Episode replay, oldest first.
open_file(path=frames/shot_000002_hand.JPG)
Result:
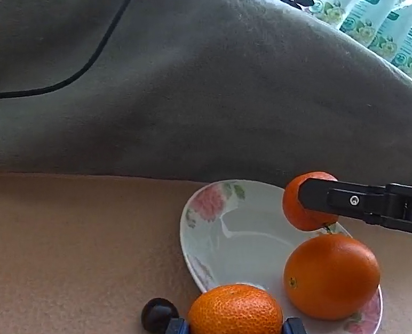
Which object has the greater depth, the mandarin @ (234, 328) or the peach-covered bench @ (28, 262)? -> Measured from the camera, the farther of the mandarin @ (234, 328) and the peach-covered bench @ (28, 262) is the peach-covered bench.
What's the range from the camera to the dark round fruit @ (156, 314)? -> The dark round fruit @ (156, 314) has a depth from the camera of 17.6 centimetres.
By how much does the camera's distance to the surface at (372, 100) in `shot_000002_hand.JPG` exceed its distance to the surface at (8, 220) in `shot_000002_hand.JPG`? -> The depth of the surface at (372, 100) in `shot_000002_hand.JPG` exceeds that of the surface at (8, 220) in `shot_000002_hand.JPG` by 8.0 centimetres.
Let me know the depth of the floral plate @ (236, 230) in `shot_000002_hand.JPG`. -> The estimated depth of the floral plate @ (236, 230) in `shot_000002_hand.JPG` from the camera is 27.2 centimetres.
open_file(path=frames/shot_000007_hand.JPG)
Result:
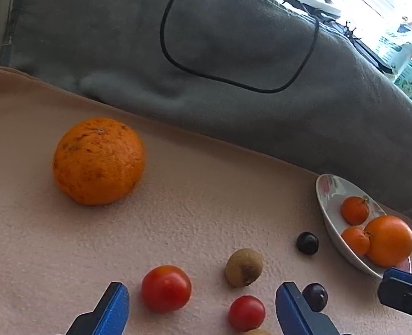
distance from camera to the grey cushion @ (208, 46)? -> The image puts the grey cushion @ (208, 46) at a depth of 27.3 centimetres.
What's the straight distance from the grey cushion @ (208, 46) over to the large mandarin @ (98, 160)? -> The Euclidean distance from the grey cushion @ (208, 46) to the large mandarin @ (98, 160) measures 16.9 centimetres.
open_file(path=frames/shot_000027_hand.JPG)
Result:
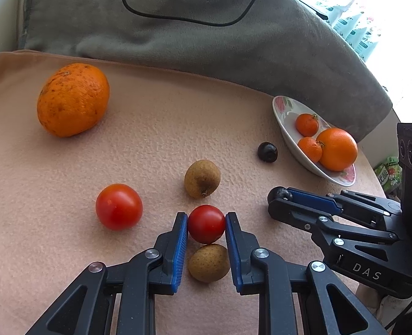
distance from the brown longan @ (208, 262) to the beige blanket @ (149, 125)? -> As the crow flies, the brown longan @ (208, 262) to the beige blanket @ (149, 125) is 13.5 centimetres.
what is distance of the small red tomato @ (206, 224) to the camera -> The small red tomato @ (206, 224) appears at a camera distance of 11.1 centimetres.
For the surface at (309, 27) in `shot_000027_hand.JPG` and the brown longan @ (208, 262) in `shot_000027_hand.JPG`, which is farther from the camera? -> Depth comparison of the surface at (309, 27) in `shot_000027_hand.JPG` and the brown longan @ (208, 262) in `shot_000027_hand.JPG`: the farther is the surface at (309, 27) in `shot_000027_hand.JPG`.
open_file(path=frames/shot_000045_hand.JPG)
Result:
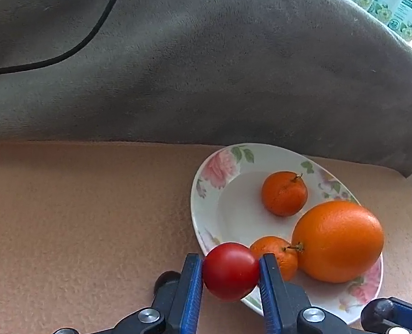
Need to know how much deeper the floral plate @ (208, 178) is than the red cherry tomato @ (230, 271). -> Subtracting the depth of the red cherry tomato @ (230, 271) from that of the floral plate @ (208, 178) gives 11.1 centimetres.
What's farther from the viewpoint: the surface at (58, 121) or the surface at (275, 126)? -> Comparing how far the surface at (58, 121) and the surface at (275, 126) are from the camera, the farther is the surface at (275, 126).
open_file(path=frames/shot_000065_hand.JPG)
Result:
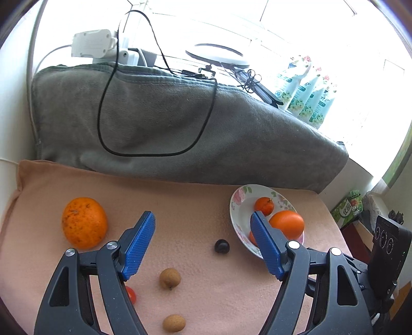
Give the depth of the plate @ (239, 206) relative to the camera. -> The z-distance from the camera to the plate @ (239, 206) is 29.0 centimetres.
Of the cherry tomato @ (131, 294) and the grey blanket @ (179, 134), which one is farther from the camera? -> Out of the grey blanket @ (179, 134) and the cherry tomato @ (131, 294), the one further from the camera is the grey blanket.
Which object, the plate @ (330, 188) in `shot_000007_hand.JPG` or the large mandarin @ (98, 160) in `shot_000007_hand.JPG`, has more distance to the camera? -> Of the plate @ (330, 188) in `shot_000007_hand.JPG` and the large mandarin @ (98, 160) in `shot_000007_hand.JPG`, the one sitting further away is the plate.
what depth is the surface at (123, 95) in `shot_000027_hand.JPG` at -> The camera is separated from the surface at (123, 95) in `shot_000027_hand.JPG` by 18.8 centimetres.
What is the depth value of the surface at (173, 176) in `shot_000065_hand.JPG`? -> The camera is separated from the surface at (173, 176) in `shot_000065_hand.JPG` by 27.6 centimetres.
